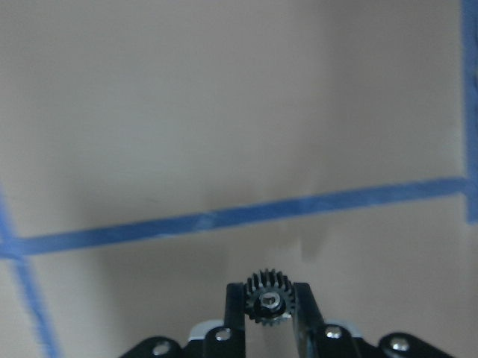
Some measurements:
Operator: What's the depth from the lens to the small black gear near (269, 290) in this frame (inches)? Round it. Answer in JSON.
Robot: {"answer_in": 6}
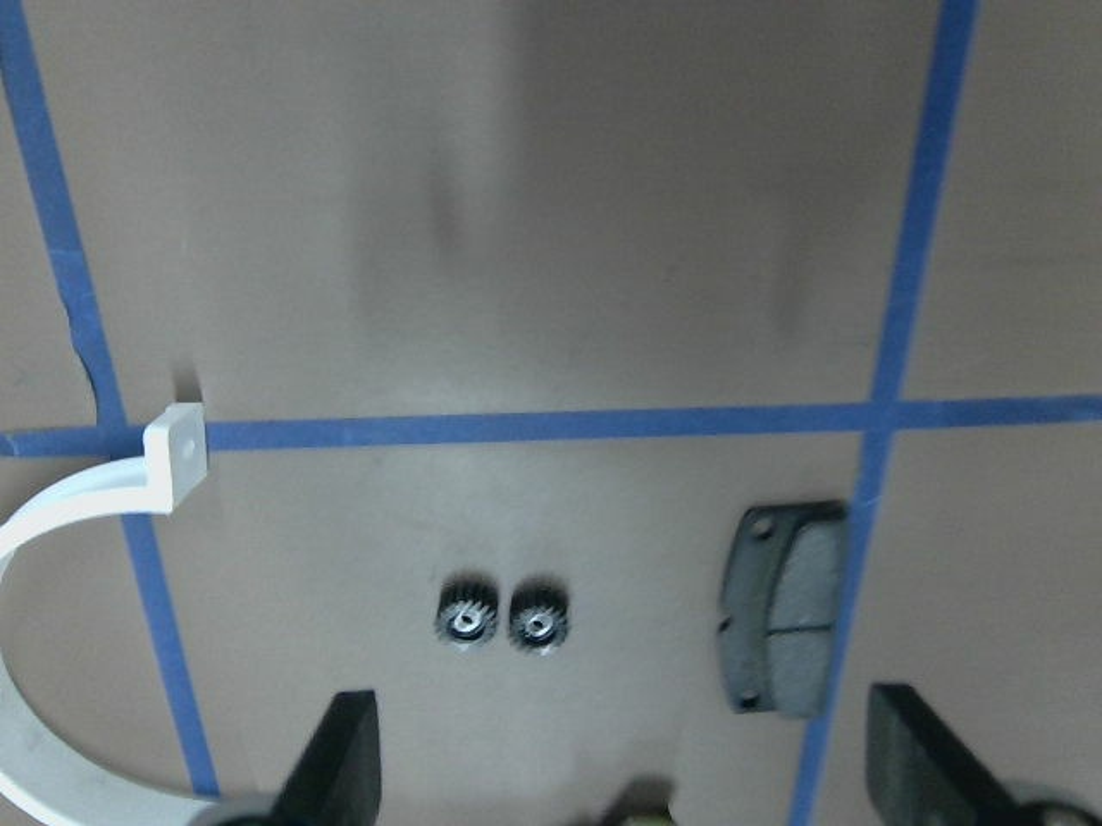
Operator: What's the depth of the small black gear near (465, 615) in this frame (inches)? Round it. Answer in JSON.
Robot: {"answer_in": 11}
